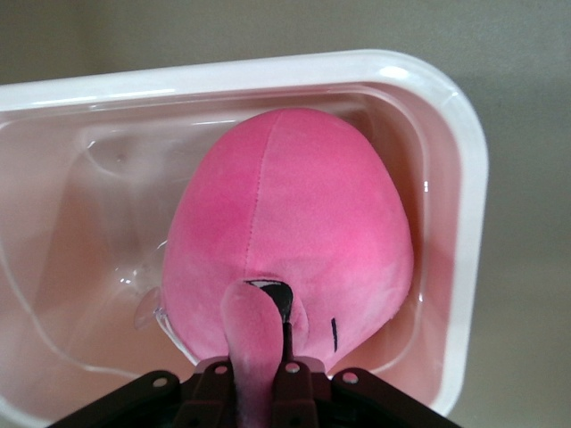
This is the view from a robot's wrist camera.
Euclidean distance the toy at pixel (294, 223) to the surface at (470, 203) (mm)	84
the toy at pixel (294, 223) z distance from camera (mm)	169
viewer distance to the surface at (178, 316) (mm)	175
the surface at (178, 316) distance from the surface at (506, 321) (mm)	322
the surface at (224, 273) depth from viewpoint (mm)	162
camera depth of the surface at (69, 83) (mm)	159
additional distance the surface at (484, 297) beyond the surface at (30, 352) (mm)	67
